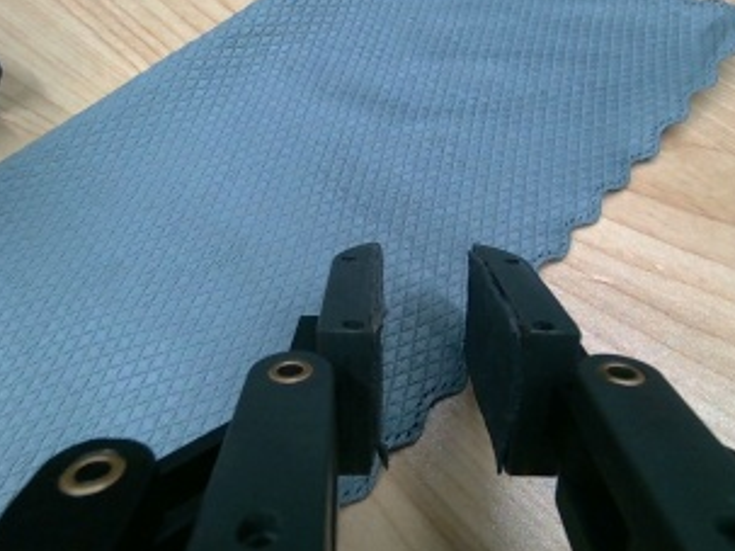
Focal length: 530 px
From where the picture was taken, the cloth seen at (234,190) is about 0.134 metres away.
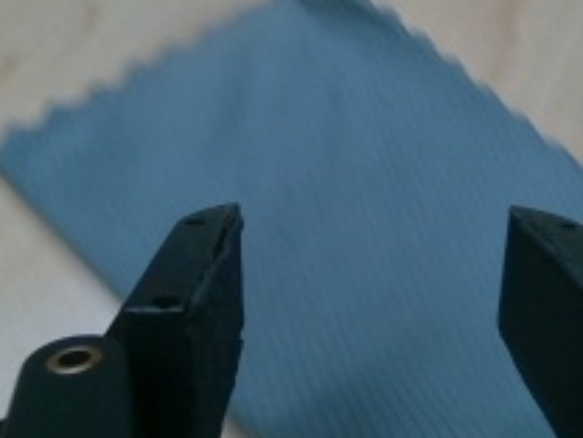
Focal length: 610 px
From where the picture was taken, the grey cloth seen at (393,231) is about 0.167 metres away.
